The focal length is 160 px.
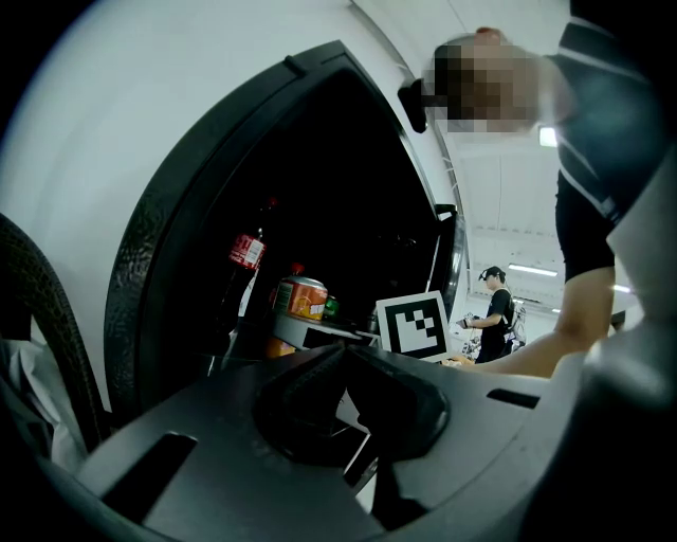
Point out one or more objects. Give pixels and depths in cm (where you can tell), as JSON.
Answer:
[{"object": "can", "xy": [303, 299], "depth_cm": 18.4}, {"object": "dark fridge", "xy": [339, 212]}]

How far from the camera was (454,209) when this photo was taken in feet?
0.92

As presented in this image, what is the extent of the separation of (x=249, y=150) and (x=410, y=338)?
17.8 cm

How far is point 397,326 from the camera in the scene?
134 mm

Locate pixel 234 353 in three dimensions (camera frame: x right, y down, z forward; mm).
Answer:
(-198, 155, 246)

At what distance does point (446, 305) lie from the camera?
25.0cm

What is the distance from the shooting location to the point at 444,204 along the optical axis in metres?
0.29

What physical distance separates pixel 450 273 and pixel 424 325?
18.3 centimetres

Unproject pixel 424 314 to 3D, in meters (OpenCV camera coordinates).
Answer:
(0.077, 0.041, 0.134)

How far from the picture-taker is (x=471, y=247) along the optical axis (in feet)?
9.44

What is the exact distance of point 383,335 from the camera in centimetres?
13.3

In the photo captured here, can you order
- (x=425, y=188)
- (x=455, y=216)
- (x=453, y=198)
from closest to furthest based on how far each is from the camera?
(x=425, y=188) → (x=455, y=216) → (x=453, y=198)

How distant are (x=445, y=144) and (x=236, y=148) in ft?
7.11

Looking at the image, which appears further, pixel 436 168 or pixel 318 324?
pixel 436 168

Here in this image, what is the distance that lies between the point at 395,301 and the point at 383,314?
17 mm

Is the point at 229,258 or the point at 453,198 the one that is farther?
the point at 453,198

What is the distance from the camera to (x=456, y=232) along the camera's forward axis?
27.6cm

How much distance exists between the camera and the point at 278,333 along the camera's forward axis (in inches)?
6.25
